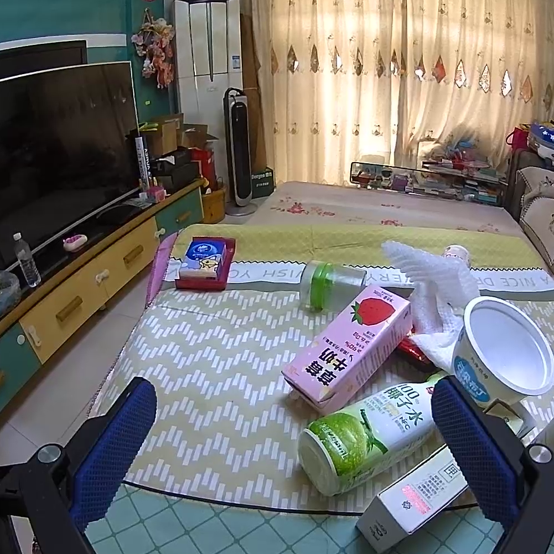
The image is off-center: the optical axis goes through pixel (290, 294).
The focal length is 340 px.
Q: What would the coordinates of the television be in the camera's reference frame (x right, y down, z forward), in centimetres?
A: (-121.1, -54.8, 111.1)
